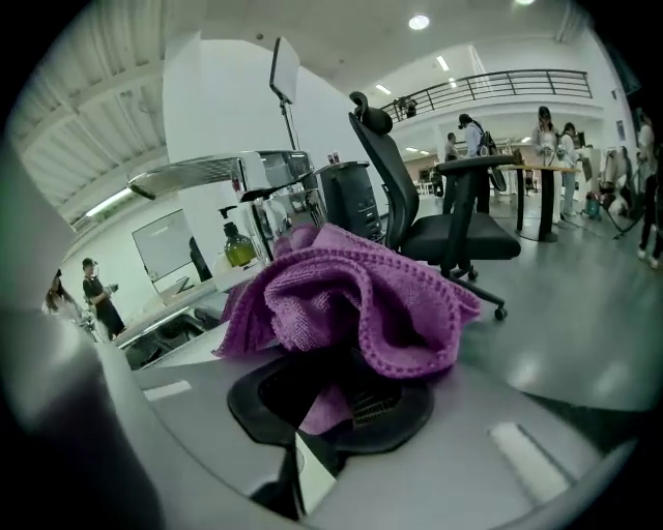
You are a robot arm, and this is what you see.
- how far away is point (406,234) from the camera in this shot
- 619 mm.
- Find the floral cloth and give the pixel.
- The camera can't see the floral cloth from here.
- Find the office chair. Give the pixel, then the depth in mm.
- (461,238), 412 mm
